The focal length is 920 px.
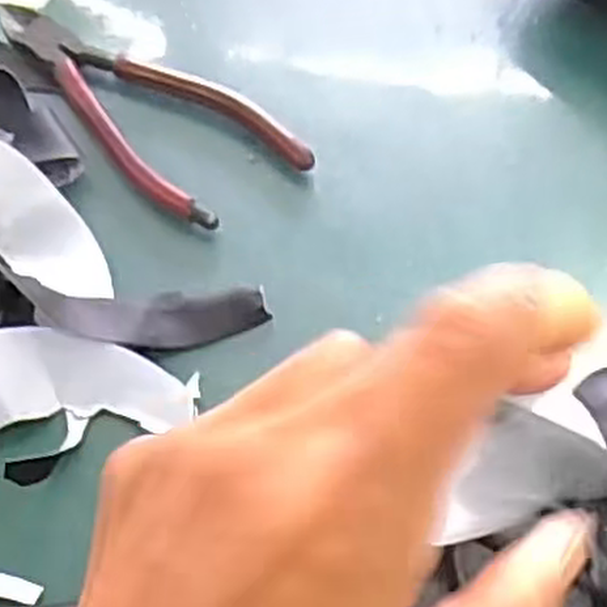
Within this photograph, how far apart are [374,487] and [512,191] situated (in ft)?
0.875

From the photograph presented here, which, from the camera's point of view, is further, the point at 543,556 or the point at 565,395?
the point at 565,395

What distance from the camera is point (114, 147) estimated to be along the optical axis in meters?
0.400

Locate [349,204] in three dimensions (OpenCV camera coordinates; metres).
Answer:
(0.019, -0.040, 0.390)

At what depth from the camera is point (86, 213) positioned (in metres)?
0.384

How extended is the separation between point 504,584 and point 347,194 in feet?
0.792

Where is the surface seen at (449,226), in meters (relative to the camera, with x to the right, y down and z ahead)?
(0.058, -0.030, 0.378)

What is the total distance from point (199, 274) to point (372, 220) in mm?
74

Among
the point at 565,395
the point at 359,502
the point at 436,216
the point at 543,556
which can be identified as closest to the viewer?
the point at 359,502

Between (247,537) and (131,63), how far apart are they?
0.323m

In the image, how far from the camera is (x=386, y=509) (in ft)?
0.470

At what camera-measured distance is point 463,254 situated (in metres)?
0.369

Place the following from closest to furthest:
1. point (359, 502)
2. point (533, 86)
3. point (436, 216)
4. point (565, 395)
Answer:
1. point (359, 502)
2. point (565, 395)
3. point (436, 216)
4. point (533, 86)

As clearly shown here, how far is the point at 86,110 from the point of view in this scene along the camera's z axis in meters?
0.410

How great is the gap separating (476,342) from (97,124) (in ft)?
0.960

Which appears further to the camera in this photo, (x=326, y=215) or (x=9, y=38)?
(x=9, y=38)

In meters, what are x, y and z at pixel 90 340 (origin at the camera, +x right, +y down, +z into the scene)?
(-0.079, 0.014, 0.342)

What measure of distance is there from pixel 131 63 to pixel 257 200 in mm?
92

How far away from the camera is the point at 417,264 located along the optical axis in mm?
368

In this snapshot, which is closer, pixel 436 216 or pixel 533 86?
pixel 436 216

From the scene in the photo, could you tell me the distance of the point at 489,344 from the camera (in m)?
0.151

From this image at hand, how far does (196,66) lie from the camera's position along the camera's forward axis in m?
0.431

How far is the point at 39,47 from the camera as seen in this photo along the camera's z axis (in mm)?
431
